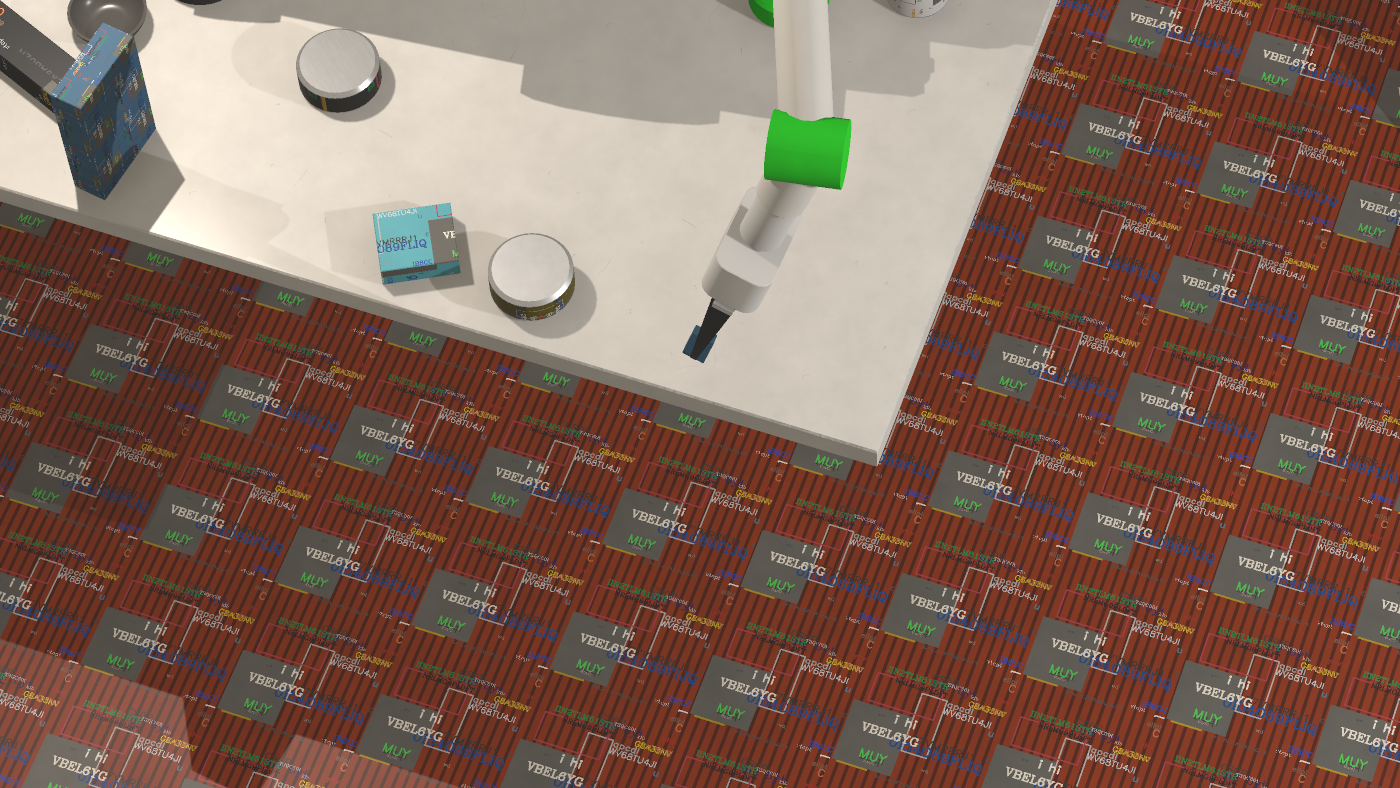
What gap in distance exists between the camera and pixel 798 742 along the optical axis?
490.6cm

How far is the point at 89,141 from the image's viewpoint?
4.453m

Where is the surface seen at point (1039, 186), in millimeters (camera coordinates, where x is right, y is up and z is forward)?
(394, 241, 5247)

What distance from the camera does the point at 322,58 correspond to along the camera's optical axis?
4585 millimetres

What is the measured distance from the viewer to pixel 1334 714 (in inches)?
193.12

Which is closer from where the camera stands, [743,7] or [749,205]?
[749,205]

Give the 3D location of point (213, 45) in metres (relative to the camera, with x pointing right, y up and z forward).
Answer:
(-0.500, 0.358, 4.638)

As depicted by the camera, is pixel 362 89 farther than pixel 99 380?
No

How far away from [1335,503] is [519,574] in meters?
0.912

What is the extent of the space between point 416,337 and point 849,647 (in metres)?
0.632

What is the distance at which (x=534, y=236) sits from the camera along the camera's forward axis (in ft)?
14.678

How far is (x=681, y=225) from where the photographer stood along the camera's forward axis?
4.517 m

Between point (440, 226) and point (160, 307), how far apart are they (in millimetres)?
795

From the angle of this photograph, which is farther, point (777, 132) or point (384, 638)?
point (384, 638)

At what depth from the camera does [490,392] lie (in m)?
5.131

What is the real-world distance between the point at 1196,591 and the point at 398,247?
1049mm

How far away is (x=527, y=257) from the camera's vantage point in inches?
175.67
